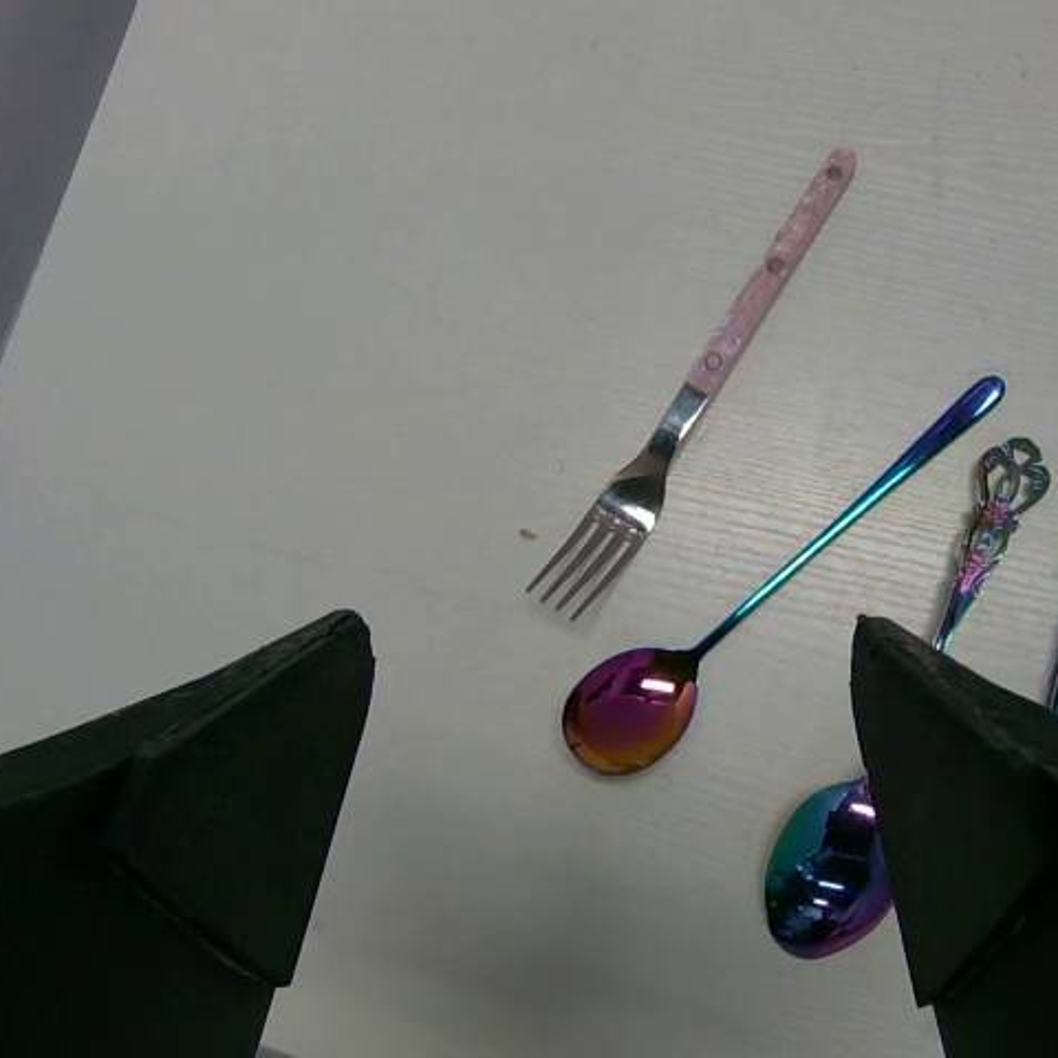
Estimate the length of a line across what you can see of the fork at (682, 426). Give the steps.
True size ≈ 18.1 cm
Edge pixels: (555, 608), (819, 230)
Size in pixels = √((819 - 555)² + (608 - 230)²) = 461 px
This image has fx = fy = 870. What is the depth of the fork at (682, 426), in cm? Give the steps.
Depth = focal length × true size / size in pixels = 870 × 18.1 / 461 = 34.2 cm
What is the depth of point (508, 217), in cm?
36.1
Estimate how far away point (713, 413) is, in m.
0.337
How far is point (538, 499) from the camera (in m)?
0.338
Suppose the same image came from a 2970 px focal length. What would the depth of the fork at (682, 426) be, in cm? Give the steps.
Depth = focal length × true size / size in pixels = 2970 × 18.1 / 461 = 116.6 cm
